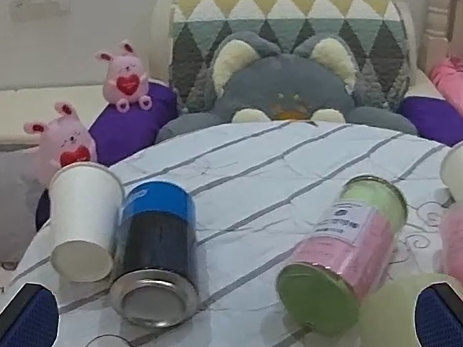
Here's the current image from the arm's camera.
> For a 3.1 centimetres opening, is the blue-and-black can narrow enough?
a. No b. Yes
a
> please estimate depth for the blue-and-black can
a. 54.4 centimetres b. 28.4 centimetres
b
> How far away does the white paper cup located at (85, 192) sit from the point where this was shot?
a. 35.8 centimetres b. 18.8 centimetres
a
